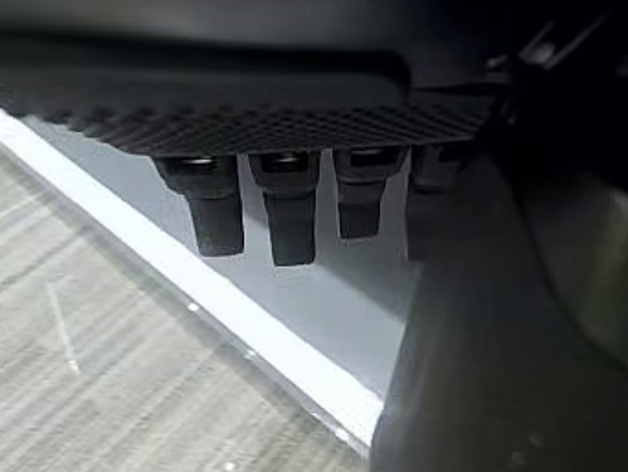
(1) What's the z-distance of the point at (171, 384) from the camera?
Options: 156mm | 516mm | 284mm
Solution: 516mm
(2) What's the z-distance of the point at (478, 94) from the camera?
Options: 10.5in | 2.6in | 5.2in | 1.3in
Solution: 2.6in
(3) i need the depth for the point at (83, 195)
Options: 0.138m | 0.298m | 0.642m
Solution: 0.642m
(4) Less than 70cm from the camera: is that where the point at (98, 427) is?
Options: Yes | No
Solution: Yes
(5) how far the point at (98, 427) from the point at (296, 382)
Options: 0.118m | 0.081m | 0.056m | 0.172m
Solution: 0.172m
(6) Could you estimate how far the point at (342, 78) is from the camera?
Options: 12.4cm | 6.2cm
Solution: 6.2cm
